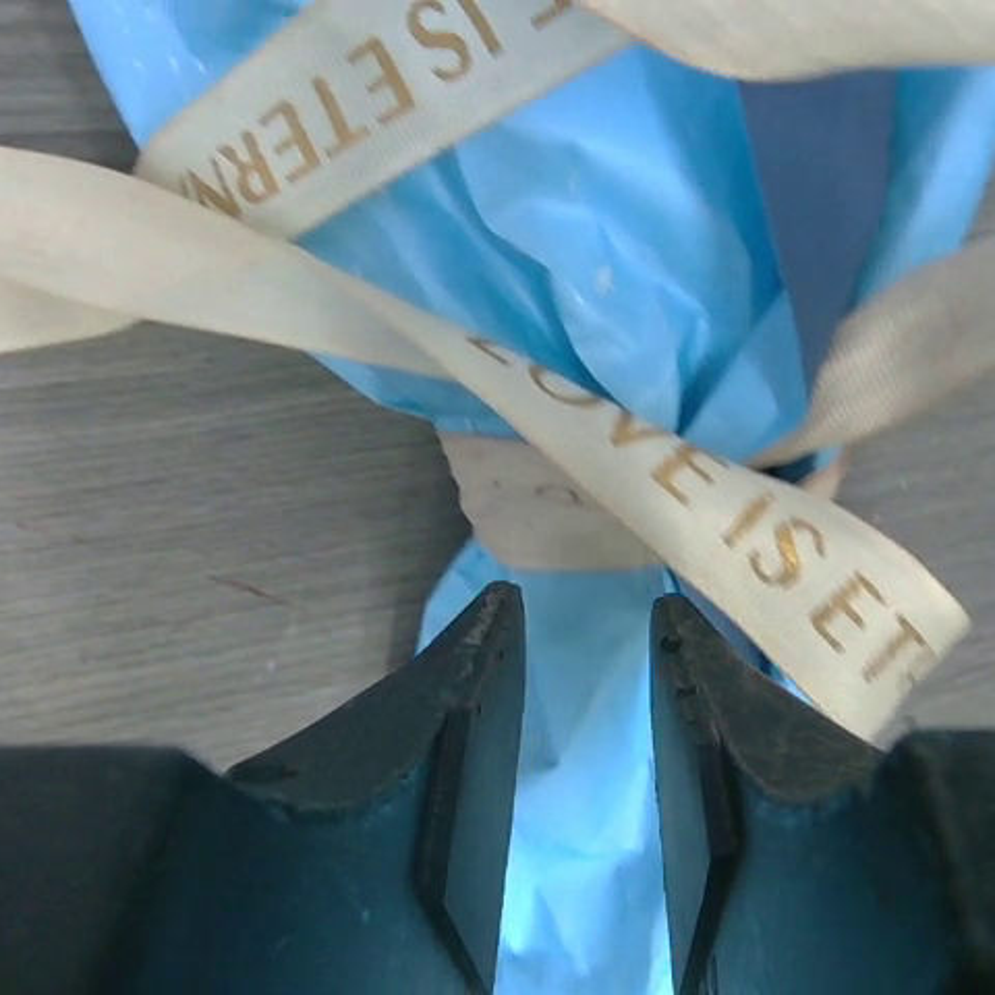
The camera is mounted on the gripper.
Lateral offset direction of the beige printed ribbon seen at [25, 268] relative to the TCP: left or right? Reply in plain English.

The answer is left.

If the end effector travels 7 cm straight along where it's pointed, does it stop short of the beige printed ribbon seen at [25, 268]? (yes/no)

no

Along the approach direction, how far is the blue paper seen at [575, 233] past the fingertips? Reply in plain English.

Roughly 3.4 cm.

